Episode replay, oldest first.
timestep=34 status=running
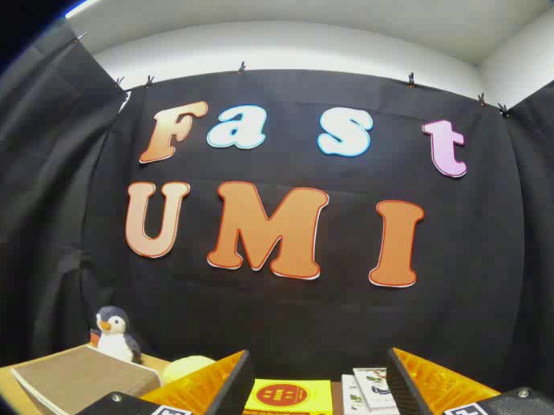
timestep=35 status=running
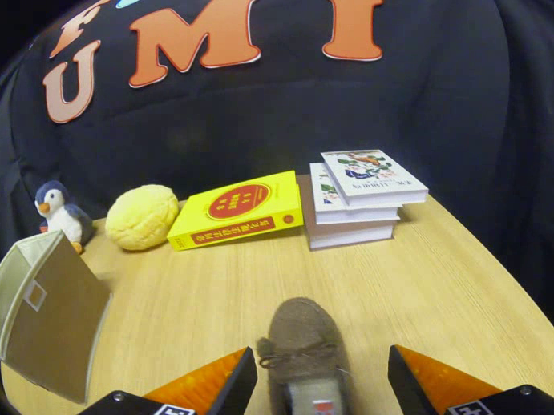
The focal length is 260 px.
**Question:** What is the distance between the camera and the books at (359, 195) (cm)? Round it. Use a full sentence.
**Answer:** The books at (359, 195) have a depth from the camera of 42 cm.

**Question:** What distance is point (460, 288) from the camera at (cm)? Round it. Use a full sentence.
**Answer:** In this image, the depth of point (460, 288) is roughly 30 cm.

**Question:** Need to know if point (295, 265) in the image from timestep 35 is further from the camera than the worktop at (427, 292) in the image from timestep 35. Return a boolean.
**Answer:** true

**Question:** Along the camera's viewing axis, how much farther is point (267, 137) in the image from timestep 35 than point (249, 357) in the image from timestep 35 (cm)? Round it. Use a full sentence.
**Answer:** Behind point (249, 357) in the image from timestep 35, at a greater camera distance, sits point (267, 137) in the image from timestep 35, by 57 cm.

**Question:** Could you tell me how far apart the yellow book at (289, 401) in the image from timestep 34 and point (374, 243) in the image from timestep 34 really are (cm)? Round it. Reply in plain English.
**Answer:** Straight-line distance, the yellow book at (289, 401) in the image from timestep 34 to point (374, 243) in the image from timestep 34: 58 cm.

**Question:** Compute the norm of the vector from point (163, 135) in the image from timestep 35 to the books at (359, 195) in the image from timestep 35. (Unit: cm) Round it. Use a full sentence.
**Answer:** Measured in 3D, the distance from point (163, 135) in the image from timestep 35 to the books at (359, 195) in the image from timestep 35 is 58 cm.

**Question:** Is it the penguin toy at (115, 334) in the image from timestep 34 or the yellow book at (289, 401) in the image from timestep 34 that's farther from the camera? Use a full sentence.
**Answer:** Looking at the penguin toy at (115, 334) in the image from timestep 34 and the yellow book at (289, 401) in the image from timestep 34, the one further back is the penguin toy.

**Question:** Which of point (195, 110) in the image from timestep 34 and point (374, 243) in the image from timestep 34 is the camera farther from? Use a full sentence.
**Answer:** In terms of distance to the camera, between point (195, 110) in the image from timestep 34 and point (374, 243) in the image from timestep 34 the larger belongs to point (195, 110) in the image from timestep 34.

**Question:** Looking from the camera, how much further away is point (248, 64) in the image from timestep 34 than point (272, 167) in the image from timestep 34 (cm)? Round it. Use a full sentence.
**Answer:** Along the optical axis, point (248, 64) in the image from timestep 34 is offset behind point (272, 167) in the image from timestep 34 by 25 cm.

